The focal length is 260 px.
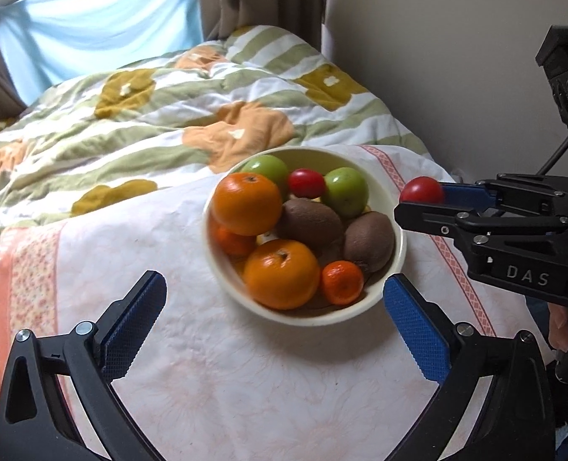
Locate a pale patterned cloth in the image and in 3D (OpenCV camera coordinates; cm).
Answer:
[235,384], at (-4.0, 13.5, 19.2)

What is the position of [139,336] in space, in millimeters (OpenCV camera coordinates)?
(-56, 43, 84)

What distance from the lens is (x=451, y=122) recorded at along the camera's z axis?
64.5 centimetres

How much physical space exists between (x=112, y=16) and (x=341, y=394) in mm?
1553

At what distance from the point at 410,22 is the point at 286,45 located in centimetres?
47.6

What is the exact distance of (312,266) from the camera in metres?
0.200

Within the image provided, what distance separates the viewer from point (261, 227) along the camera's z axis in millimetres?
204

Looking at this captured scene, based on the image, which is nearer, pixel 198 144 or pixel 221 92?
pixel 198 144

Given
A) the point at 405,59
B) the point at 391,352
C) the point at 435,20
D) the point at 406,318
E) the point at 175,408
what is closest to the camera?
the point at 406,318

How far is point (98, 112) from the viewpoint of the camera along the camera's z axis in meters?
0.622

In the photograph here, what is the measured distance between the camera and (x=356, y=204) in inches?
9.57

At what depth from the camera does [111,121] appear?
0.611 m

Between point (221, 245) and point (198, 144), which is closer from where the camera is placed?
point (221, 245)

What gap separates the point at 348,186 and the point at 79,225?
0.333m

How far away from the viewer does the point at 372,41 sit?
2.579 ft

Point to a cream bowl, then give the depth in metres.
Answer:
(401, 245), 0.229 metres

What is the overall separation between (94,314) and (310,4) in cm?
139.9

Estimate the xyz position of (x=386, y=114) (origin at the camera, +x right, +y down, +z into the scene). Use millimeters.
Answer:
(272, -297, 589)

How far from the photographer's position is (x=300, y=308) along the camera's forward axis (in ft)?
0.718
